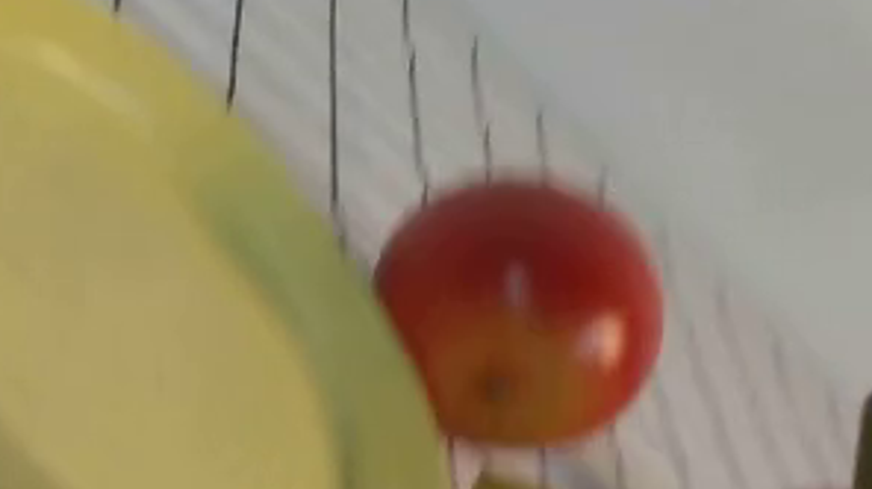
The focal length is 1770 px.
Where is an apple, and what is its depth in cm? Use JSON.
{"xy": [519, 293], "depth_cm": 44.8}
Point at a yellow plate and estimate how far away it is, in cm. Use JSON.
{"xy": [92, 287], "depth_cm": 39.0}
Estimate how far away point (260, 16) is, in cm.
59.6
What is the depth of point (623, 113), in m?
0.83
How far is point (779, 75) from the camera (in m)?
0.83
